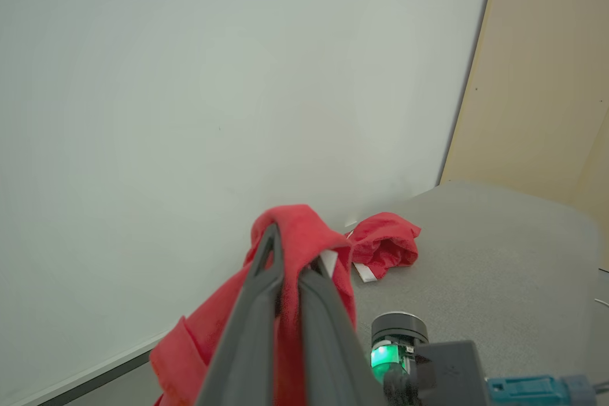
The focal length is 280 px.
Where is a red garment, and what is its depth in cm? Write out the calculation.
Location: (381, 237)
Edge pixels: (358, 225), (412, 263)
Apparent size = sqrt((412 - 358)^2 + (263 - 225)^2) = 66 px
Real size ≈ 13.6 cm
Distance = focal length * real size / apparent size = 280 * 13.6 / 66 = 57.7 cm
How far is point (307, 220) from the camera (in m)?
0.109
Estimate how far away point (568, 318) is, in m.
0.470
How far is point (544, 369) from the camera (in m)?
0.401
